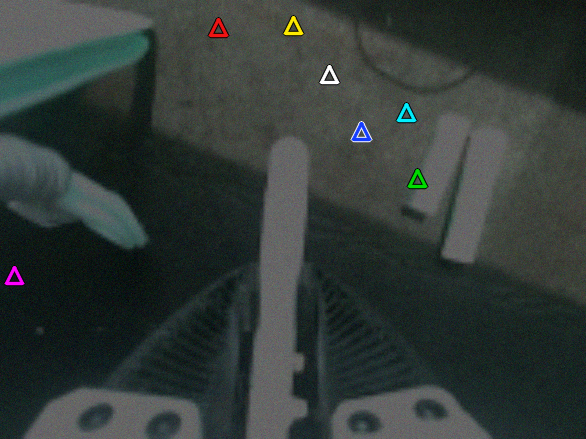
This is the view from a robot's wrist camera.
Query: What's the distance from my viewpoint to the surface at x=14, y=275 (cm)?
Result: 25.9 cm
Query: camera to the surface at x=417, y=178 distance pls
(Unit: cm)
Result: 27.1 cm
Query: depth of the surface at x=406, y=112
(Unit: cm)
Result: 26.9 cm
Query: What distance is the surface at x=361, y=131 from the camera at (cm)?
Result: 26.8 cm
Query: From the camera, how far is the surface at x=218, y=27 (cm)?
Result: 26.2 cm
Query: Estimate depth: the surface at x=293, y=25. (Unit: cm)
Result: 26.4 cm
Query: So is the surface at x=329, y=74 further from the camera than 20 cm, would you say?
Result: yes
